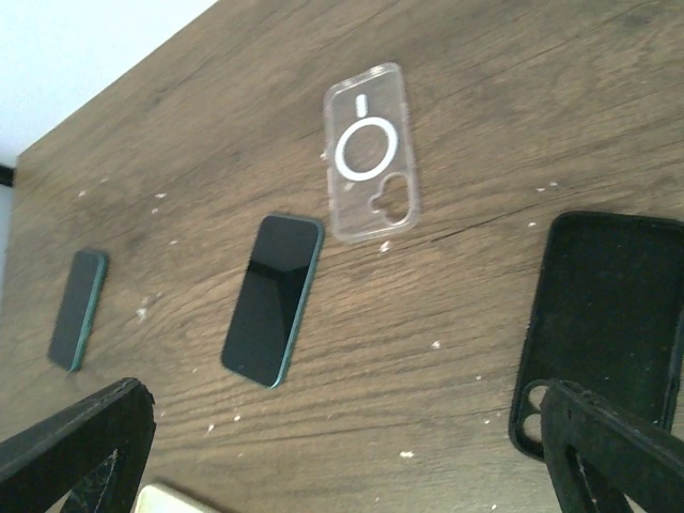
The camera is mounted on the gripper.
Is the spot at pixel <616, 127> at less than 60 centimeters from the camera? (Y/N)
Y
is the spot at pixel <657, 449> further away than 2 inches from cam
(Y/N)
Y
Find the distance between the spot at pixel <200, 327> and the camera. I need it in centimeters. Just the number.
41.5
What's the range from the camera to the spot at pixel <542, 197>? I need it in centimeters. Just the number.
28.0
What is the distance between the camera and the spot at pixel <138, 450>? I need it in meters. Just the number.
0.089
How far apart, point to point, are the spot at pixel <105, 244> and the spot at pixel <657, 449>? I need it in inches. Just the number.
23.3
